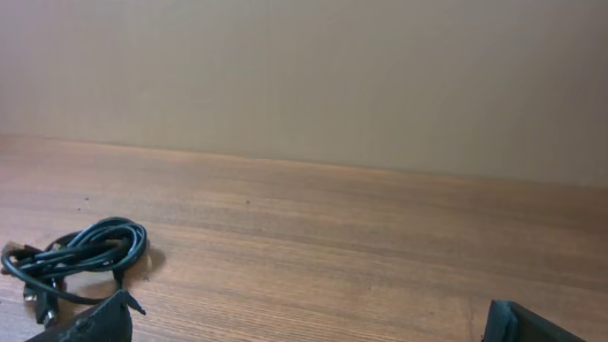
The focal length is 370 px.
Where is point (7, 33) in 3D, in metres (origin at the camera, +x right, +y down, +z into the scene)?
(-0.538, -0.249, 0.693)

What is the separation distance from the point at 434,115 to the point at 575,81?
18.9 centimetres

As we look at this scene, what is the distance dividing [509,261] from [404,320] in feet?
0.505

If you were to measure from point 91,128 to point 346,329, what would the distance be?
651mm

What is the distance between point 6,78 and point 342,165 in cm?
67.0

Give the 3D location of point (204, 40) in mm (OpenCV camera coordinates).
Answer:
(-160, -209, 610)

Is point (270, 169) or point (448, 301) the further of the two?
point (270, 169)

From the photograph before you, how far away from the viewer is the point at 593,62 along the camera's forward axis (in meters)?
0.489

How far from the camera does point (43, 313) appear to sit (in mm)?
317

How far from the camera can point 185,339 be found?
308 millimetres

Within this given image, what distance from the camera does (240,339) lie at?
0.308 m

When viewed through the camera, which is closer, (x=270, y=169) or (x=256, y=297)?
(x=256, y=297)

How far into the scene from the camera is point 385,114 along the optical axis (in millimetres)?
586

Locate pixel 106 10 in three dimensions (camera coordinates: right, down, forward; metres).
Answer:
(-0.327, -0.265, 0.630)

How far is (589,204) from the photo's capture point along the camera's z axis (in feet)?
1.653

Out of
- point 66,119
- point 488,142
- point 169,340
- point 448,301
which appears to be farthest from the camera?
point 66,119

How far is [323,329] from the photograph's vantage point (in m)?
0.315

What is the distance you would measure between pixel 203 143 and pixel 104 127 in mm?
207

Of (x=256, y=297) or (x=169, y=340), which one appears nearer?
(x=169, y=340)

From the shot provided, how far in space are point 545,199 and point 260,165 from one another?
43.4 cm

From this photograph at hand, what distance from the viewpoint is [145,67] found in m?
0.654

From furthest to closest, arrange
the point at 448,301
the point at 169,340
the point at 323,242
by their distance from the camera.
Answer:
the point at 323,242, the point at 448,301, the point at 169,340

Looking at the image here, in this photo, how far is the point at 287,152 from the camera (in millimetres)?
653
